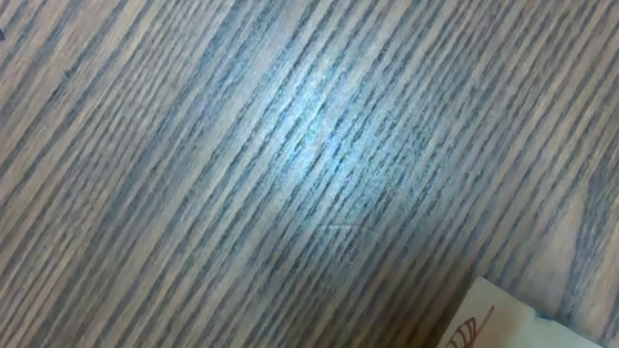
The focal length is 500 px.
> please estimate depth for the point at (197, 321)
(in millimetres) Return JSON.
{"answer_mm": 111}
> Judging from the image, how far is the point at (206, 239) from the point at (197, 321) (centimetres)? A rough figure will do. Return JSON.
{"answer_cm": 2}
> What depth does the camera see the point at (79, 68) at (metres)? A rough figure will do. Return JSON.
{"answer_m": 0.12}
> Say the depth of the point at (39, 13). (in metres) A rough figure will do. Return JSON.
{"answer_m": 0.13}
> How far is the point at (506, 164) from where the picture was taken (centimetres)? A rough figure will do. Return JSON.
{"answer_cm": 11}
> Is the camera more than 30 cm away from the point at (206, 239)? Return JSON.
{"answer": false}
